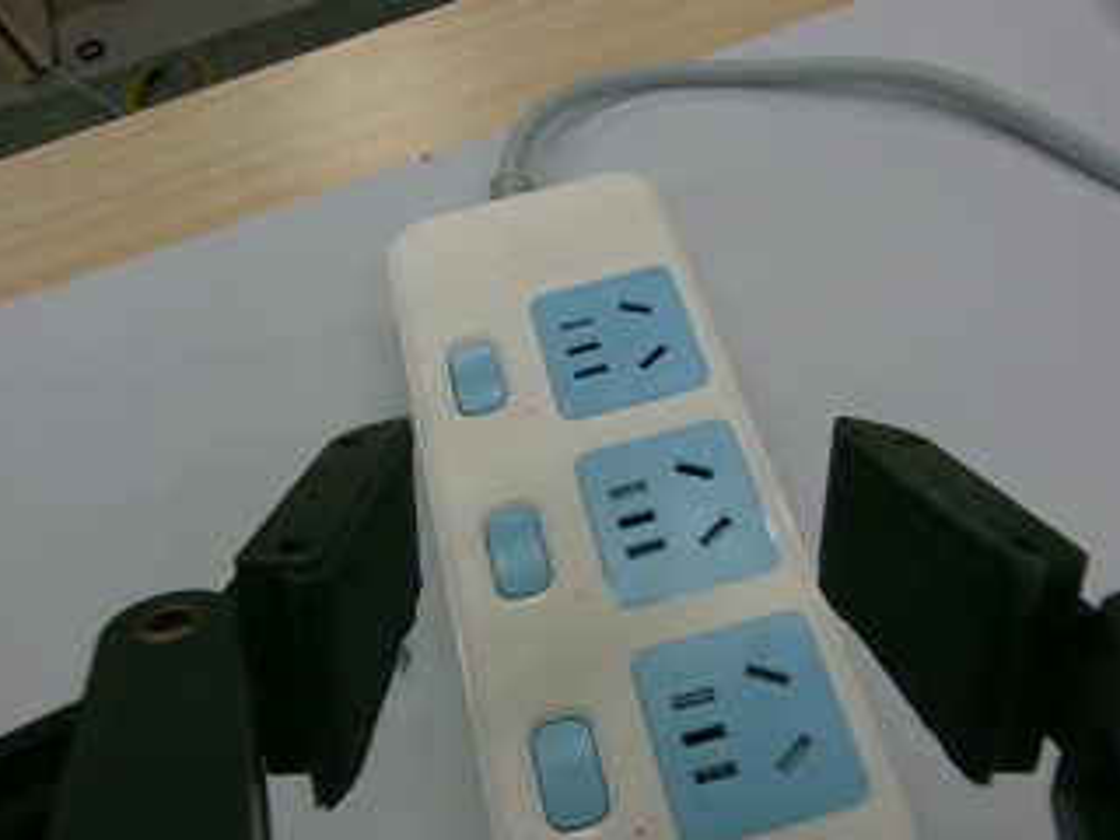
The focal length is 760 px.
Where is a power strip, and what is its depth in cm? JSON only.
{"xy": [670, 715], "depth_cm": 13.7}
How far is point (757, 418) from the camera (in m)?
0.193
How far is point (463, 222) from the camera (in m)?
0.192
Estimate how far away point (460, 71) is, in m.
0.290
